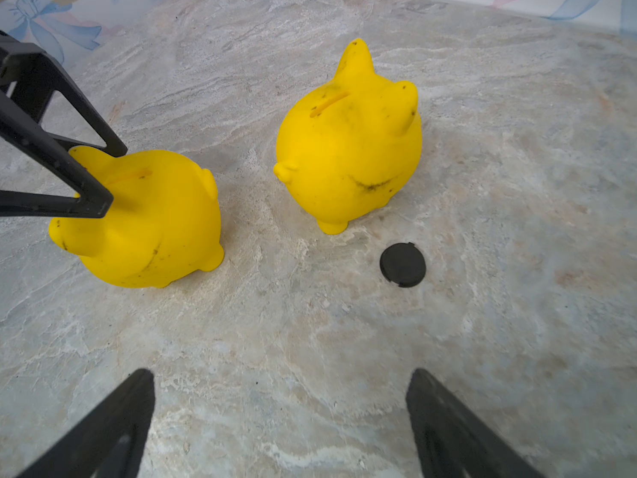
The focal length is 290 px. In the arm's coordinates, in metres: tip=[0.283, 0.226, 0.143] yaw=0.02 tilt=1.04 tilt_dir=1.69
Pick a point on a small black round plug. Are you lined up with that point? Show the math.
Small black round plug: at (402, 264)
Going straight down, the gripper lands at: (316, 403)
Offset right in the picture: about 0.077 m
Offset up in the picture: about 0.092 m
Picture right, in the arm's axes = (cos(yaw), sin(yaw)) = (cos(0.02), sin(0.02)) = (1.000, 0.020)
Picture up, in the arm's axes = (-sin(yaw), cos(yaw)) = (-0.020, 1.000)
Move = offset right * picture right + offset up * picture up = 0.077 * (1.000, 0.020) + 0.092 * (-0.020, 1.000) = (0.075, 0.094) m
Goal = tip + move = (0.283, 0.226) + (0.075, 0.094) = (0.358, 0.320) m
Length of the move = sqrt(0.075^2 + 0.094^2) = 0.120 m
Lined up (within 0.02 m)? 0.120 >= 0.02, so no
